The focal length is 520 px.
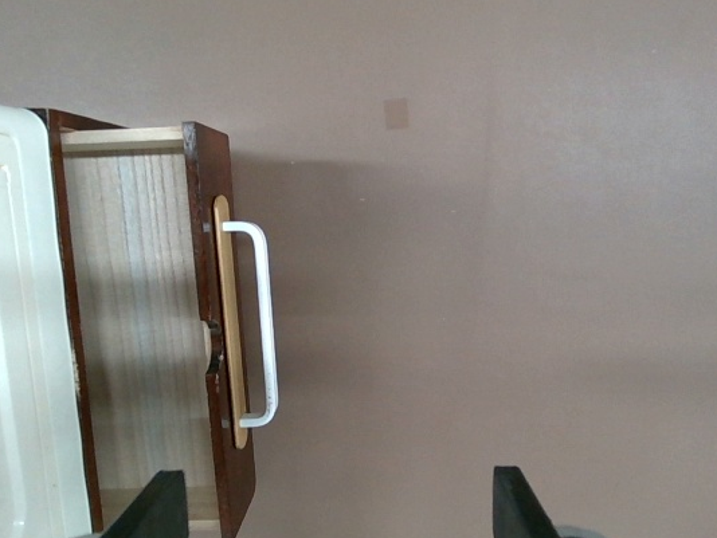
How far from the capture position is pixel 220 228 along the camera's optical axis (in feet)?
1.310

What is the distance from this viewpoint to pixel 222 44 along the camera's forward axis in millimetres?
536

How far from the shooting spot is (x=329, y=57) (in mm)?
530

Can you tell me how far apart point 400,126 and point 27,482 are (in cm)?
43.0

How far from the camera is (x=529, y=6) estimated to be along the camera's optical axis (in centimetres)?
50.9

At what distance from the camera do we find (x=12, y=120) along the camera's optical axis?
32.8cm

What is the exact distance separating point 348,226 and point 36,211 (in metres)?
0.289

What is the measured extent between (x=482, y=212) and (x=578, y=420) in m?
0.258

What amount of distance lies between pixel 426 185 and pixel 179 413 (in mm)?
321

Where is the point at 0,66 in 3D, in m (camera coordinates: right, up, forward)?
(-0.371, 0.210, 0.556)

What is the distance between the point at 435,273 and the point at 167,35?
1.205 feet

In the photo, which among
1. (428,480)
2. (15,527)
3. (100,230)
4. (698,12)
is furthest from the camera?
(428,480)

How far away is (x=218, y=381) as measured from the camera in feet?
1.299

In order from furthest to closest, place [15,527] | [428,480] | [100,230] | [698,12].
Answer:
[428,480] → [698,12] → [100,230] → [15,527]

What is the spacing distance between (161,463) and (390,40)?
0.448 meters

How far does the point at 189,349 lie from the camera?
16.66 inches

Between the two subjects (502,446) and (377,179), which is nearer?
(377,179)

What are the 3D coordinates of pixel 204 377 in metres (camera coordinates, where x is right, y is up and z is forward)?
(-0.125, -0.089, 0.425)

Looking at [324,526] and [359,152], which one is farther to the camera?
[324,526]

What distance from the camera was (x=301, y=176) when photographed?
21.67 inches

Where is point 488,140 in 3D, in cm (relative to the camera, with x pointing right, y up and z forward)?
(13.2, 13.1, 53.1)

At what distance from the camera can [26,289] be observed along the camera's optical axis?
335 millimetres

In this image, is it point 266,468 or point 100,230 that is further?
point 266,468
